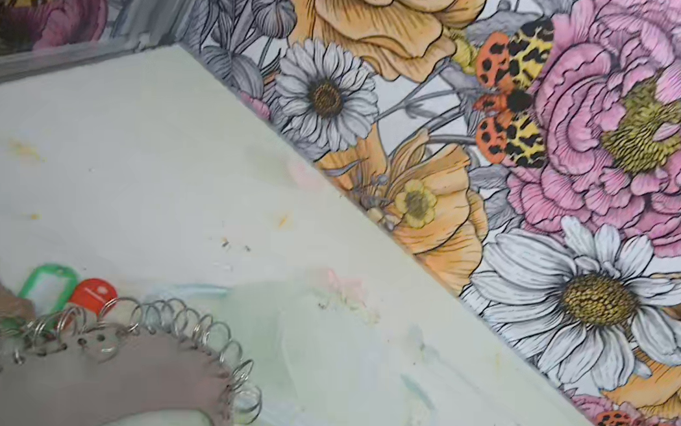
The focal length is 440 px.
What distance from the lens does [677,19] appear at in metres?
0.425

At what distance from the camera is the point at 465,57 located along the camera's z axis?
19.79 inches

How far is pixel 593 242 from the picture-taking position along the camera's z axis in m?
0.533

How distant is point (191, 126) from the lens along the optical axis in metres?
0.468

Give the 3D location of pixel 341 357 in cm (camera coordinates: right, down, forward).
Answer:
(0.3, 12.1, 38.3)

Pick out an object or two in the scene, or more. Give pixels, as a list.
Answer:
- keyring (10,406)

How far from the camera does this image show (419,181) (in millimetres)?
576

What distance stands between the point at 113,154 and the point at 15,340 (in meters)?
0.166

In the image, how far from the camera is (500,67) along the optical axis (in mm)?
494

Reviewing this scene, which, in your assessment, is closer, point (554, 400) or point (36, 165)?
point (36, 165)

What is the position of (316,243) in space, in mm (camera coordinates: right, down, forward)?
(-21, 32, 467)

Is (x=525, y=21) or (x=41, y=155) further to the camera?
(x=525, y=21)

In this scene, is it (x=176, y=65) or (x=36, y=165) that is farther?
(x=176, y=65)

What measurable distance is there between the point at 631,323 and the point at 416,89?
0.432 metres

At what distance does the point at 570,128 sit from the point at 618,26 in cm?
10.6

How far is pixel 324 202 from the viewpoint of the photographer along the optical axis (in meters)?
0.526

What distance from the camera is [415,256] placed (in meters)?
0.619

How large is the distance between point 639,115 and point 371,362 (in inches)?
15.70
